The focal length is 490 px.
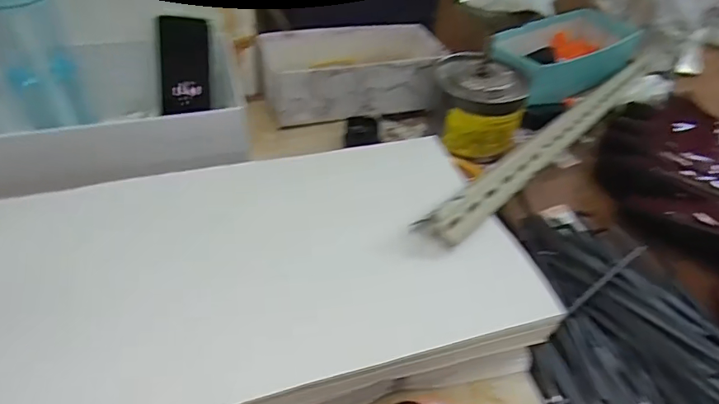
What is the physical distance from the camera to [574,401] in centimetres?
46.6

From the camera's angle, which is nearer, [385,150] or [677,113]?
[385,150]

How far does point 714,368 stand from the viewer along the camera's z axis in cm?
47.0

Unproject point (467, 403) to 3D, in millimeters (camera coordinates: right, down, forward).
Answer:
(100, 188, 458)

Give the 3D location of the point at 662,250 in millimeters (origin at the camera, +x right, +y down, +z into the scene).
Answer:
(395, 63, 642)

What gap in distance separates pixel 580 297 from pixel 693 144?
0.366 metres

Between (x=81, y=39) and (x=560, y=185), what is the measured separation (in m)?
0.684

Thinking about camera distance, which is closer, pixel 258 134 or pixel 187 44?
pixel 187 44

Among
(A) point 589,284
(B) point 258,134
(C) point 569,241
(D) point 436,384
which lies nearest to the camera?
(D) point 436,384

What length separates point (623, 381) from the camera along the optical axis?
19.24 inches

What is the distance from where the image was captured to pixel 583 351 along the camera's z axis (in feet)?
1.631

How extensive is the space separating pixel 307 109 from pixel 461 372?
1.408ft

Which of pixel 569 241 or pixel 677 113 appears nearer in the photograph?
pixel 569 241

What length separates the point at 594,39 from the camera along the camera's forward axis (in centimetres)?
92.1

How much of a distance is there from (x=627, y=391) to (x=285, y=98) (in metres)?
0.536

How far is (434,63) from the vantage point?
2.387ft

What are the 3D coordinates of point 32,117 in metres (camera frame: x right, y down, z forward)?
(-0.405, -0.105, 0.611)

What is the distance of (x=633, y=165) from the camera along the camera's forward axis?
693 mm

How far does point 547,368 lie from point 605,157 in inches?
15.35

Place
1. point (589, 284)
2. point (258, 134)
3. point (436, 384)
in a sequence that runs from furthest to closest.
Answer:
point (258, 134), point (589, 284), point (436, 384)

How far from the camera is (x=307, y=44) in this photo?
75.0 cm

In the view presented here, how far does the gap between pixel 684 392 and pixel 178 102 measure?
26.23 inches

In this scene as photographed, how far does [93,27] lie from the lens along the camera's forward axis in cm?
62.7
